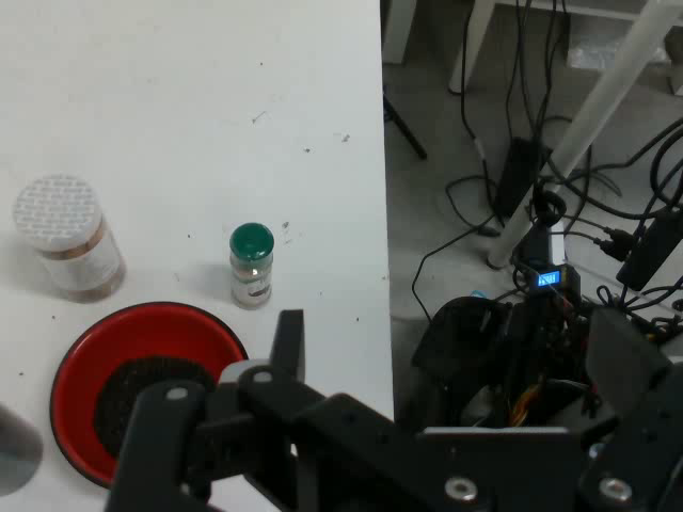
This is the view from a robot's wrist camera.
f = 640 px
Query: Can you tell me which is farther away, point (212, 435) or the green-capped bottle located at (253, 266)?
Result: The green-capped bottle located at (253, 266)
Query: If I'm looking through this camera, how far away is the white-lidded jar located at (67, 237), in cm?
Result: 50.3 cm
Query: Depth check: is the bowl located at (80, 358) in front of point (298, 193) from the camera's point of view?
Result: Yes
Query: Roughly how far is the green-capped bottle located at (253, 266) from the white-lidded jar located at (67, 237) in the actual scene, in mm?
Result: 145 mm
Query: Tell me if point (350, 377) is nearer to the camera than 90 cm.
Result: Yes
